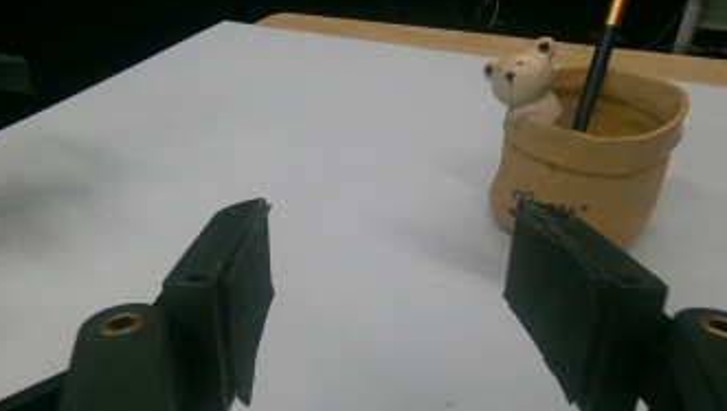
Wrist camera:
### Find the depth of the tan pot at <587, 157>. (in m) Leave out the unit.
0.211

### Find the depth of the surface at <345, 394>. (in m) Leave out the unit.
0.211

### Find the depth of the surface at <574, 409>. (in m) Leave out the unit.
0.191

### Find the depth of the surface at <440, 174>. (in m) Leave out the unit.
0.328

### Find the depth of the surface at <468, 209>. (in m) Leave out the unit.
0.295

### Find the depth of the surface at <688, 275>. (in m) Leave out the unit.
0.235

